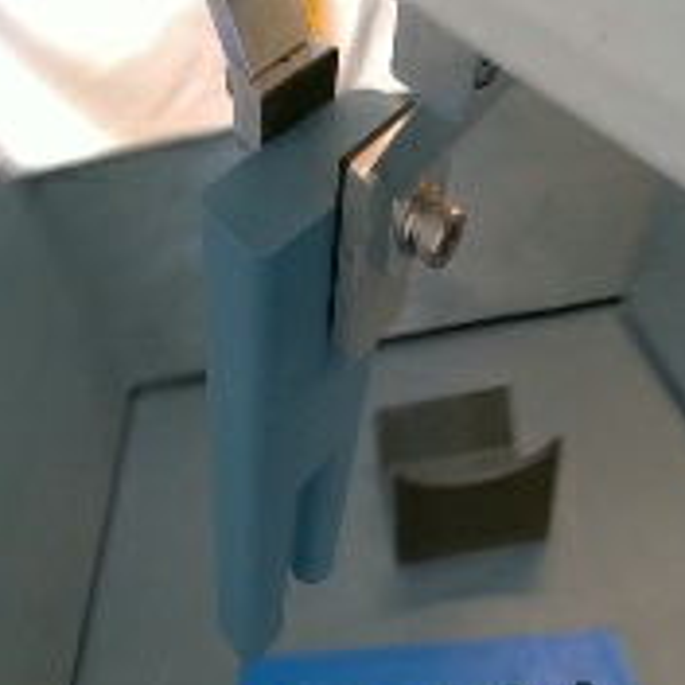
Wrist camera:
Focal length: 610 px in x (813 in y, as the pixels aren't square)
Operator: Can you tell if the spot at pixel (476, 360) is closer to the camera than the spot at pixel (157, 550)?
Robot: no
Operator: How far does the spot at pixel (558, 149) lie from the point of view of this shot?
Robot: ~70.0 centimeters
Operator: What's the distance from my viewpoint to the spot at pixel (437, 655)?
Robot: ~36.6 centimeters
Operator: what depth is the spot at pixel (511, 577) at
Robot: ~46.1 centimeters
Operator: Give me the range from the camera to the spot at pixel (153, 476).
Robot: ~56.3 centimeters
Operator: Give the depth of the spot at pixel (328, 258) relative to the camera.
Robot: ~12.8 centimeters
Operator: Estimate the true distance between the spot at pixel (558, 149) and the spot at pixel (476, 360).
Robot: ~20.6 centimeters
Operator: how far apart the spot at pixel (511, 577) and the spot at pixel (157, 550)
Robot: ~28.8 centimeters
